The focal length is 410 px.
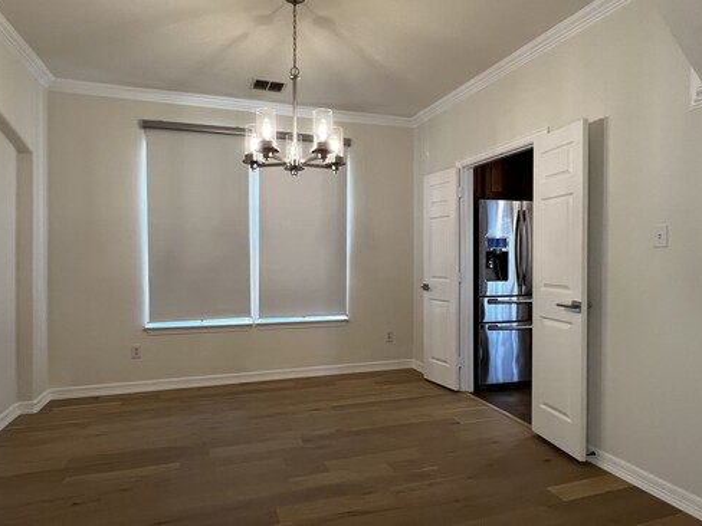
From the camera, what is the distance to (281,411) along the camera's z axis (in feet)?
11.3

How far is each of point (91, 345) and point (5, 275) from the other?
3.23 feet

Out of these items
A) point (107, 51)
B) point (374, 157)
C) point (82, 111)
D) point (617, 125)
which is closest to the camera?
point (617, 125)

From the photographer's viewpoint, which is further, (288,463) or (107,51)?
(107,51)

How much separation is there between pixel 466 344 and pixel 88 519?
10.5ft

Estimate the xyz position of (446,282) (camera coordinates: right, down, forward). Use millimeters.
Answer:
(938, 192, 4135)

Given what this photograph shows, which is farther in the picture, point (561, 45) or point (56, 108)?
point (56, 108)

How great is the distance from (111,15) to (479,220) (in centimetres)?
343

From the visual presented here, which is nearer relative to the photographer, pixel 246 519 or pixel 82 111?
pixel 246 519

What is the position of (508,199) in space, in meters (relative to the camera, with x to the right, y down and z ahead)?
(1.60, -0.65, 4.29)

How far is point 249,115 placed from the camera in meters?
4.25

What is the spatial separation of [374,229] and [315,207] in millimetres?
737

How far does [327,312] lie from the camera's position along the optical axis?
4.55 m

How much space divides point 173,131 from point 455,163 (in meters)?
2.79

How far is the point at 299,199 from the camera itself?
4421 millimetres

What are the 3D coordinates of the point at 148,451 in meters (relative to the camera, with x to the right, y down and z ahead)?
(-1.36, 1.27, 2.72)

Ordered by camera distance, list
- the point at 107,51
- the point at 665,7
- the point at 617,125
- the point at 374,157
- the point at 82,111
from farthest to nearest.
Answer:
the point at 374,157 → the point at 82,111 → the point at 107,51 → the point at 617,125 → the point at 665,7

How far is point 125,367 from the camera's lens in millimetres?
3869

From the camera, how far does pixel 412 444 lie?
289 centimetres

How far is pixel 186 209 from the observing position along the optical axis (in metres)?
4.01

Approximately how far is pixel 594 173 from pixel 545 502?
1983mm

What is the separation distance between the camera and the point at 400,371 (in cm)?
471

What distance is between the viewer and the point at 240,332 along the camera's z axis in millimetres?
4231
